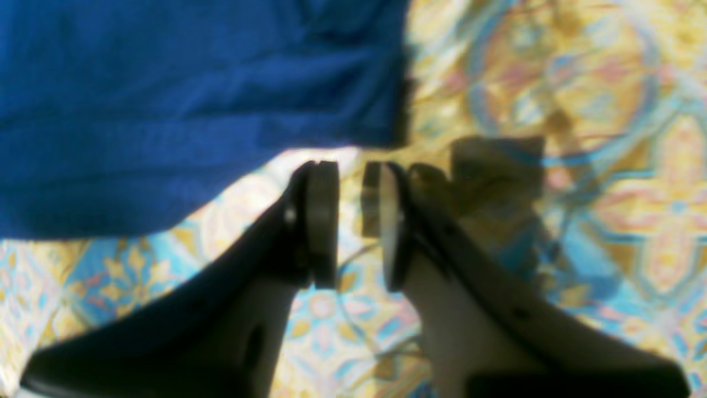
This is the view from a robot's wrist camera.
Camera distance of the surface at (320, 308)? I need it in inches. Round it. Tell me briefly.
Answer:
Roughly 7 inches.
Which object lies further away from the lens, the surface at (15, 67) or the surface at (690, 70)? Tell me briefly.
Answer:
The surface at (15, 67), it's more distant.
The surface at (432, 132) from the surface at (191, 129), distance? I need it in inches. Round it. Tell me briefly.
Answer:
Approximately 5 inches.
Range to the surface at (191, 129)? I need it in inches. Round it. Tell me briefly.
Answer:
I'd estimate 7 inches.
How far are the surface at (375, 245) and the surface at (320, 308) from each other? I need it in inches. Round it. Tell me briefly.
Answer:
They're about 2 inches apart.
